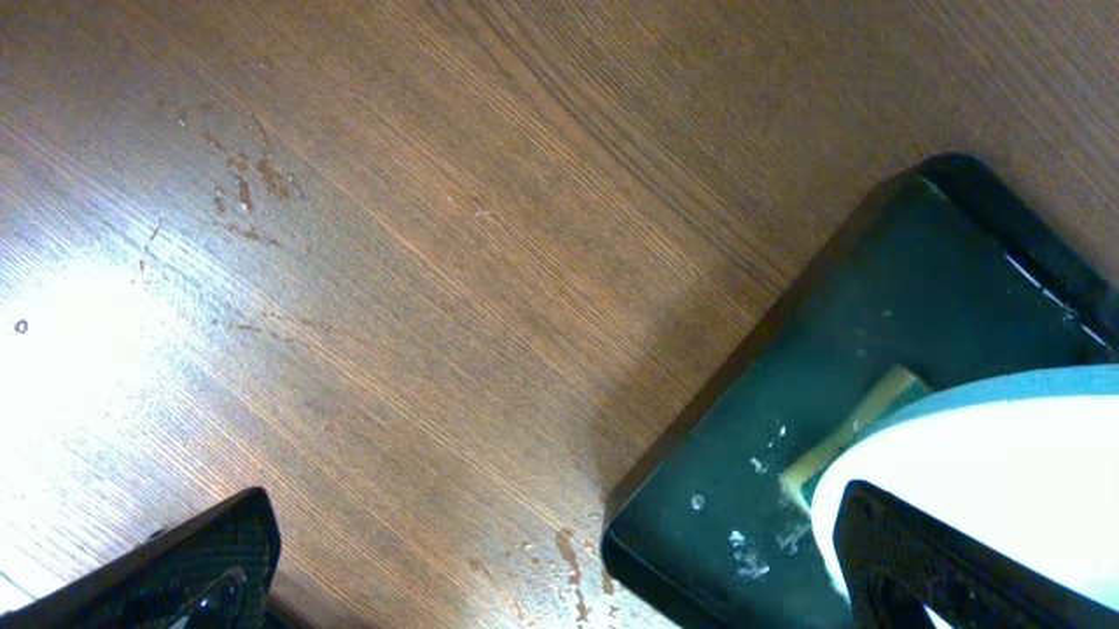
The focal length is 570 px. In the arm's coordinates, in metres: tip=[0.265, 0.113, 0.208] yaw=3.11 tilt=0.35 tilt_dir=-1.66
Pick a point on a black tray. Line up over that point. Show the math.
Black tray: pixel (946, 290)
Where the gripper would land: (550, 333)
Offset right in the picture ≈ 0.219 m
Offset up in the picture ≈ 0.027 m
Picture right, in the arm's axes = (cos(yaw), sin(yaw)) = (cos(3.11), sin(3.11)) = (-1.000, 0.032)
Picture up, in the arm's axes = (-sin(yaw), cos(yaw)) = (-0.032, -1.000)
Move = offset right × picture right + offset up × picture up = 0.219 × (-1.000, 0.032) + 0.027 × (-0.032, -1.000) = (-0.220, -0.020) m
New position = tip + move = (0.265, 0.113) + (-0.220, -0.020) = (0.045, 0.093) m
Distance to move = √((-0.220)² + (-0.020)²) = 0.221 m
Already lined up (within 0.02 m)? 0.221 ≥ 0.02, so no
